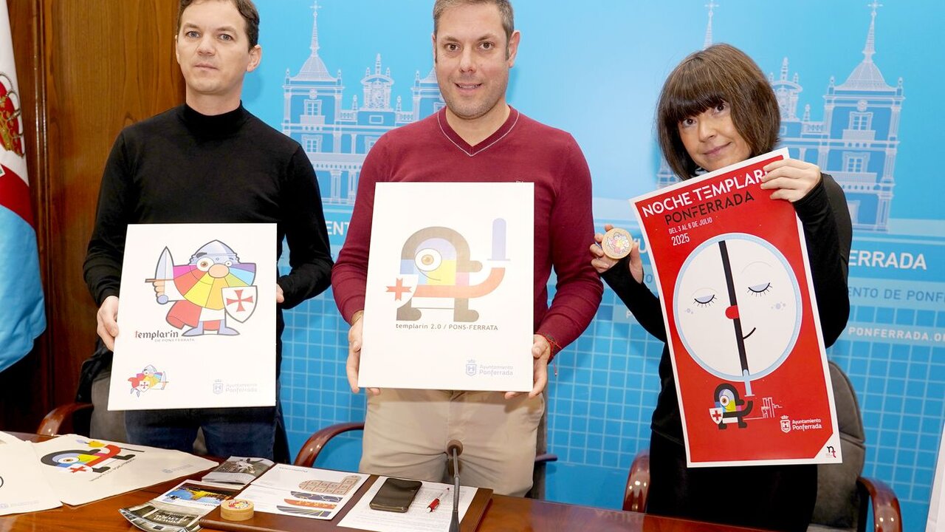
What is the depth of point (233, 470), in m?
1.50
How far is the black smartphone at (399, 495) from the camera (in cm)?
138.5
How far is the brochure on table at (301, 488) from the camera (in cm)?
140.8
